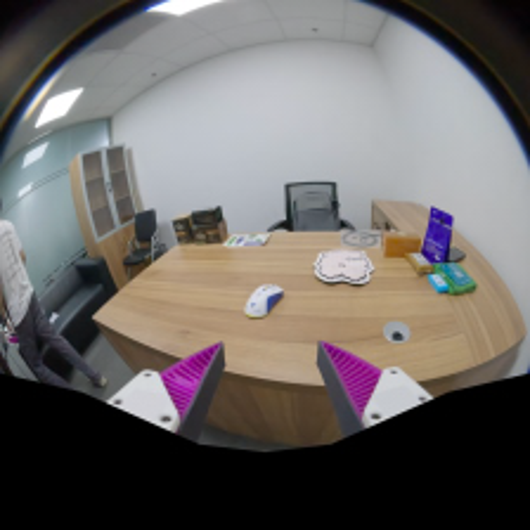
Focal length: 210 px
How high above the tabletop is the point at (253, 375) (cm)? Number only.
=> 0.0
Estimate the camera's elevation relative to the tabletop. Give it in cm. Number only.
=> 33.6
